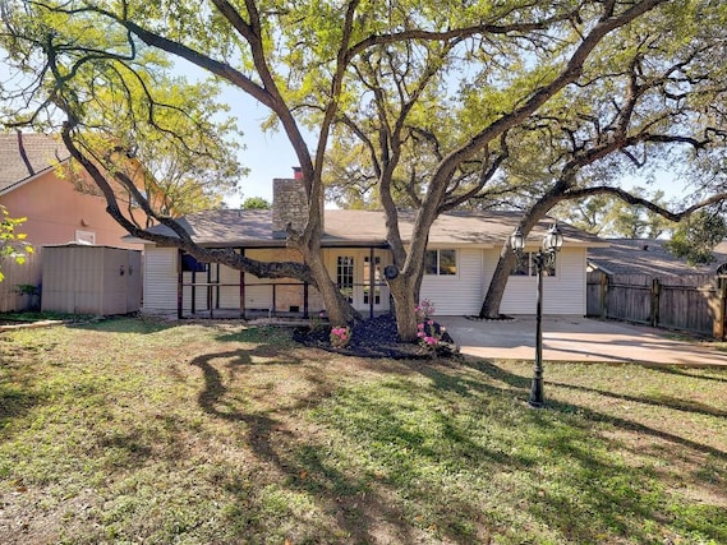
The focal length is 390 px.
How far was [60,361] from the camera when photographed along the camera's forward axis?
20.7 ft

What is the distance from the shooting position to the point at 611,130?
1096cm

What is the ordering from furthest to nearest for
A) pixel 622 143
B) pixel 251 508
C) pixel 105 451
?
pixel 622 143 → pixel 105 451 → pixel 251 508

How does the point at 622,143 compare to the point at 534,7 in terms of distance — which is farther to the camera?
the point at 622,143

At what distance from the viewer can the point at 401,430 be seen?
402 centimetres

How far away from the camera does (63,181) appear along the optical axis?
52.0ft

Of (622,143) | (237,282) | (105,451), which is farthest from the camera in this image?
(237,282)

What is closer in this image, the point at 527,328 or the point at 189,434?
the point at 189,434

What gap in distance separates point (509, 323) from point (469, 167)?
712 centimetres

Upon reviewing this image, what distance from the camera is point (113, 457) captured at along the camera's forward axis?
135 inches

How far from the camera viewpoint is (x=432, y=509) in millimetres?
2739

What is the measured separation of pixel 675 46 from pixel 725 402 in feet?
23.9

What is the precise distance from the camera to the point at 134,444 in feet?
12.0

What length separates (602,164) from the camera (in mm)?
12512

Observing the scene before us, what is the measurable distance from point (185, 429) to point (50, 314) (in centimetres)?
995

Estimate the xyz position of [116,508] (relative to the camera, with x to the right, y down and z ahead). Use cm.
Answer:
(-168, 162, 272)

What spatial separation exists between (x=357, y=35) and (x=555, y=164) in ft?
30.6

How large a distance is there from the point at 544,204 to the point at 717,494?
30.5 ft

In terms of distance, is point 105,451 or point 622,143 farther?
point 622,143

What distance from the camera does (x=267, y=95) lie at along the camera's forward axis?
23.5 feet

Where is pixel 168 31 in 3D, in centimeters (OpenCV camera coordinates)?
(-373, -462, 758)

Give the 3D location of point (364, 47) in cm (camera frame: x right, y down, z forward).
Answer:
(3, -391, 682)

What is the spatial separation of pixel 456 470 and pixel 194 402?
10.4ft
